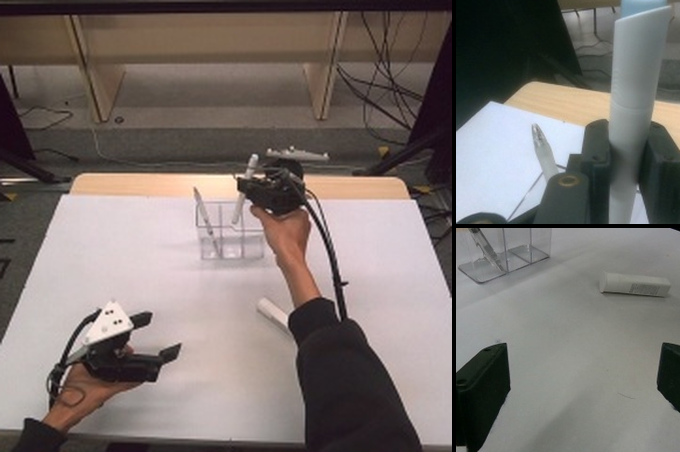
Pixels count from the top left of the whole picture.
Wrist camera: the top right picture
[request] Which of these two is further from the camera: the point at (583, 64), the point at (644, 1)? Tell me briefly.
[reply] It's the point at (583, 64).
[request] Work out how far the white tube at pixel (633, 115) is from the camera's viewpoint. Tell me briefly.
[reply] Around 0.078 meters.
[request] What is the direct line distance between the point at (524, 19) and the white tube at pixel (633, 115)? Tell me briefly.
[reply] I'd say 1.389 meters.
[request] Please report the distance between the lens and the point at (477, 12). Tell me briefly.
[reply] 1.187 meters, roughly.
